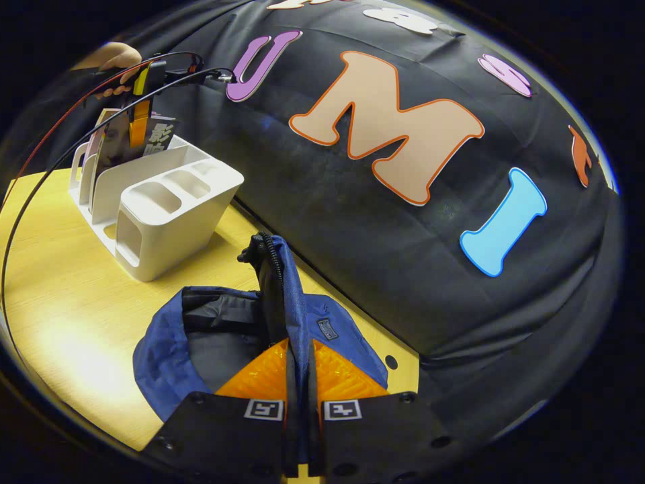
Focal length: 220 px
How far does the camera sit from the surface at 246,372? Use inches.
3.4 in
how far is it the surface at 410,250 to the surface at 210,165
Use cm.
49.5 cm
